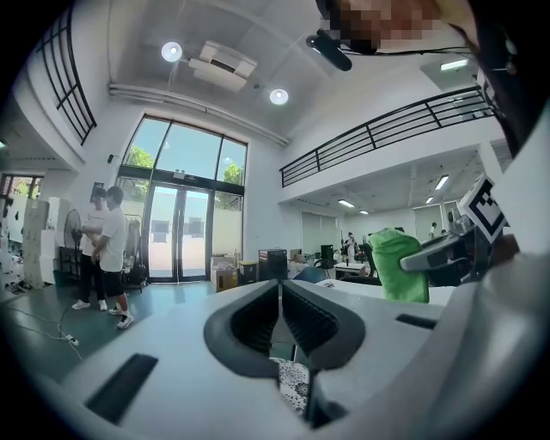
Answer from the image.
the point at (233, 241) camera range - 335.0 centimeters
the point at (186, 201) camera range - 274.6 centimeters
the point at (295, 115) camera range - 388.4 centimeters
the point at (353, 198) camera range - 399.3 centimeters
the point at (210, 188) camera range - 312.7 centimeters
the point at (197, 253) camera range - 275.7 centimeters
